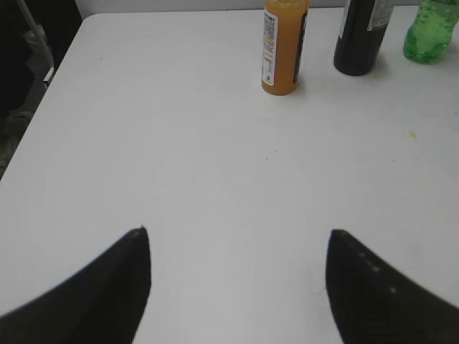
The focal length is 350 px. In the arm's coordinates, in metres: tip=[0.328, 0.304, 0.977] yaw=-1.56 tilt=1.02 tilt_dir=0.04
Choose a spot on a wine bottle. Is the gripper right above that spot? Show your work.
Wine bottle: at (361, 36)
Going straight down, the gripper lands: below the image
Offset right in the image ≈ 0.161 m
Offset up in the image ≈ 0.373 m
Image right, in the arm's axes = (cos(yaw), sin(yaw)) = (cos(-1.56), sin(-1.56)) = (0.011, -1.000)
Image up, in the arm's axes = (-sin(yaw), cos(yaw)) = (1.000, 0.011)
Move = offset right × image right + offset up × image up = 0.161 × (0.011, -1.000) + 0.373 × (1.000, 0.011) = (0.375, -0.157) m
Target = tip + move = (0.328, 0.304) + (0.375, -0.157) = (0.703, 0.147) m
Length of the move = √(0.375² + (-0.157)²) = 0.407 m
Lined up (within 0.02 m)? 0.407 ≥ 0.02, so no
